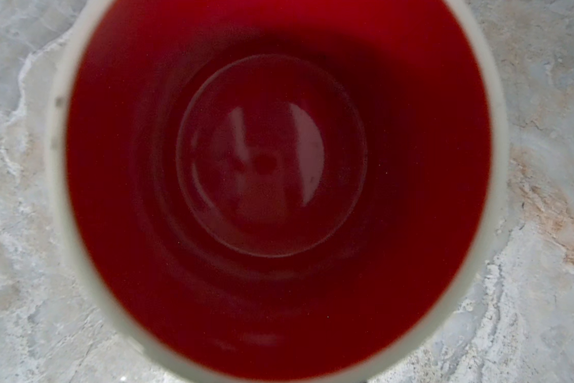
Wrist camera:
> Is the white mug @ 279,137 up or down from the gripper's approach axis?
up
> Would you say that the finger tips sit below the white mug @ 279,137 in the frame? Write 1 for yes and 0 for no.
1
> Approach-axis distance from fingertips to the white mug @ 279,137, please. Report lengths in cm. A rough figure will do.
6 cm
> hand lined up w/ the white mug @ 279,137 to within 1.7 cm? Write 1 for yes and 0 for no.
0
